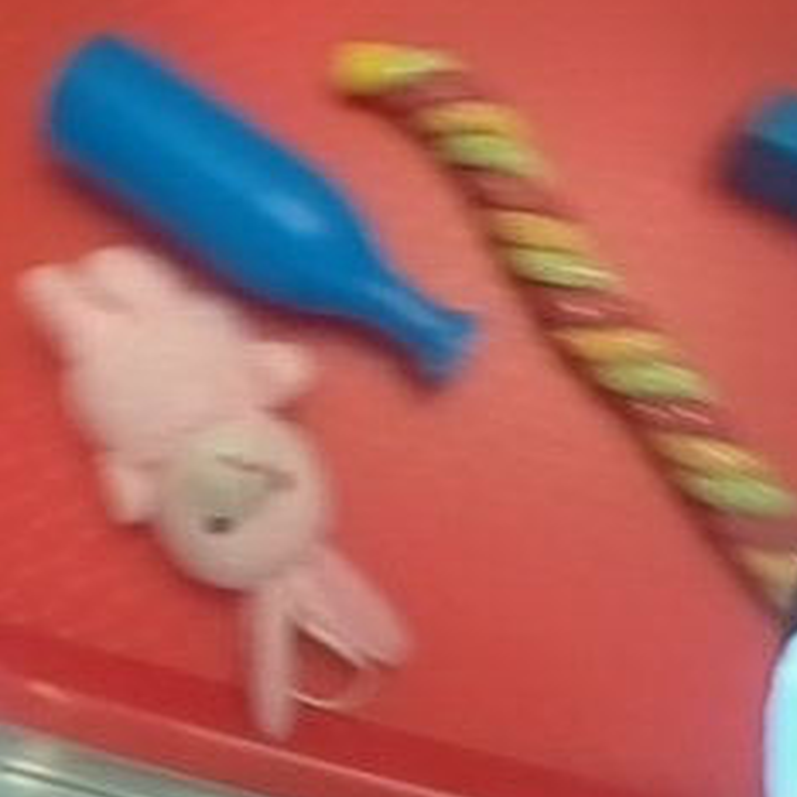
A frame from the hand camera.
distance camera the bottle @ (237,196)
Looks like 24.0 cm.

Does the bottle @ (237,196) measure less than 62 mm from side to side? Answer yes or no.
yes

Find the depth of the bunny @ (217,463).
22.5 cm.

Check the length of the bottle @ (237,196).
That's around 10.9 cm.

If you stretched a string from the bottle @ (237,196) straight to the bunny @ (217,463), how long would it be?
Roughly 5.7 cm in a straight line.

